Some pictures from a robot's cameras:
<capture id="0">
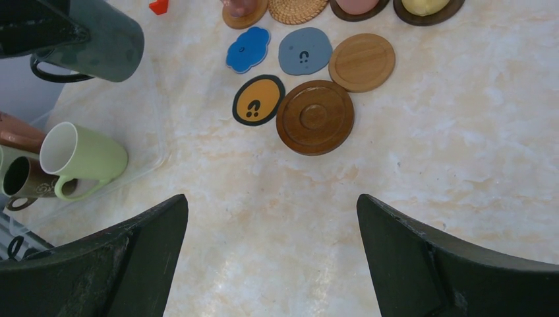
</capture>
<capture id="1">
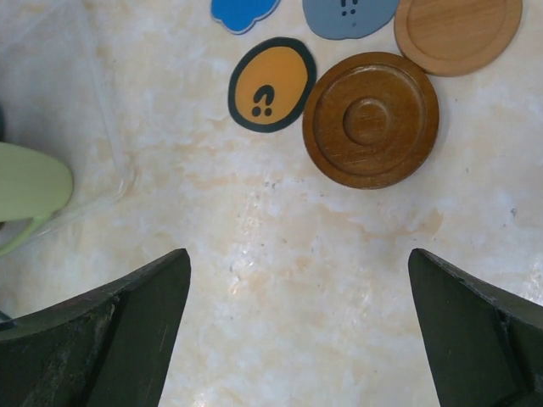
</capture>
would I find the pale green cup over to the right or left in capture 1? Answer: left
